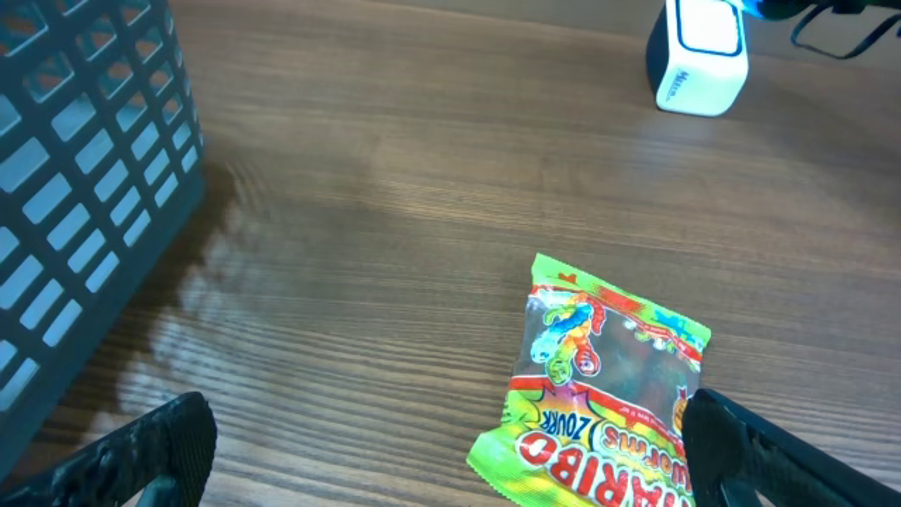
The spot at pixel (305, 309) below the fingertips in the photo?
no
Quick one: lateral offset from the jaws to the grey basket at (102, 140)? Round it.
left by 19 cm
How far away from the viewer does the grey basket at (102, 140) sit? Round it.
approx. 25 cm
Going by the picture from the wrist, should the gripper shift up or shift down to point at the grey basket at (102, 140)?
up
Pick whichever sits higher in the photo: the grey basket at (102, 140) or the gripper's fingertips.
the grey basket at (102, 140)
